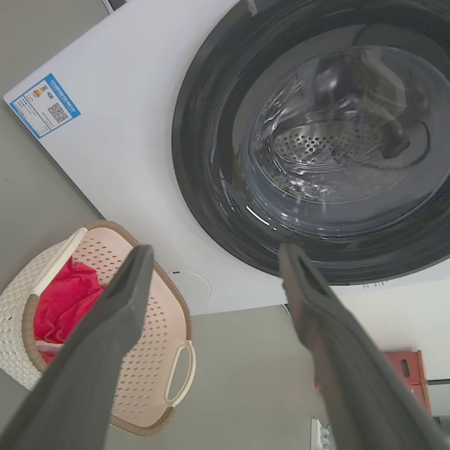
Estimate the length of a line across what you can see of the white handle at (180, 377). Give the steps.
Actual span ≈ 11.2 cm
Edges: (173, 406), (191, 341)
Span in the image = √((191 − 173)² + (406 − 341)²) = 67 px
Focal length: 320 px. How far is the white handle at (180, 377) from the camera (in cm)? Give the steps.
Distance = focal length × actual span ÷ span in the image = 320 × 11.2 ÷ 67 = 53.5 cm
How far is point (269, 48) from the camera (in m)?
0.398
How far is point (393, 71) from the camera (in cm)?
40.7
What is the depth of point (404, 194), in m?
0.527
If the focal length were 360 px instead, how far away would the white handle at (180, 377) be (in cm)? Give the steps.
Distance = focal length × actual span ÷ span in the image = 360 × 11.2 ÷ 67 = 60.2 cm
